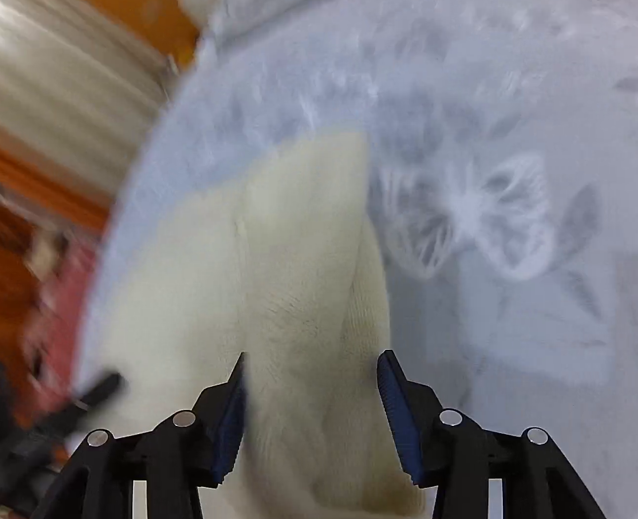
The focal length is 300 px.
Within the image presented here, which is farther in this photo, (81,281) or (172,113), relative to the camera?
(81,281)

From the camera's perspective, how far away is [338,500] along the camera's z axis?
0.10m

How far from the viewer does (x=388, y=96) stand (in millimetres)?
263

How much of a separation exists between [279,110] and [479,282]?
0.33 meters

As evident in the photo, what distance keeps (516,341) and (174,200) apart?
18.21 inches

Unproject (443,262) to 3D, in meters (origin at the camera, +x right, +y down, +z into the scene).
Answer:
(0.072, 0.001, 0.167)

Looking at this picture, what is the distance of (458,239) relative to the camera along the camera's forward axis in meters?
0.17

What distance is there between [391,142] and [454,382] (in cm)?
18.4

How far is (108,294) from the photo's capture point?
1.484 feet

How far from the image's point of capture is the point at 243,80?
1.783 feet

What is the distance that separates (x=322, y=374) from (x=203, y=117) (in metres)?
0.60

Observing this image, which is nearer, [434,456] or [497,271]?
[434,456]

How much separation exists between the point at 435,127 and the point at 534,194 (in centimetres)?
9.9

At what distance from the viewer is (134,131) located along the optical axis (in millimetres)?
1338

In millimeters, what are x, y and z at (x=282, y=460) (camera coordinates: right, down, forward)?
(-16, 85, 109)

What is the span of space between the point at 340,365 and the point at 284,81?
1.433ft

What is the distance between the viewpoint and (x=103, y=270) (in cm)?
53.5

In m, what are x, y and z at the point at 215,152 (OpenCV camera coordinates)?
(-0.152, -0.161, 0.419)

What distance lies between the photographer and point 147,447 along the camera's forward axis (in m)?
0.06

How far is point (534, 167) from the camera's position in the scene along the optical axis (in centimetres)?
15.5

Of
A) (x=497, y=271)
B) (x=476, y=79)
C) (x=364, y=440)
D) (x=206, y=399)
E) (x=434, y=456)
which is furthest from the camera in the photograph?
(x=476, y=79)

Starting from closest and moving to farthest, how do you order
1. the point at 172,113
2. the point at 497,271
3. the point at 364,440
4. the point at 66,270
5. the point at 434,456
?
the point at 434,456, the point at 364,440, the point at 497,271, the point at 172,113, the point at 66,270
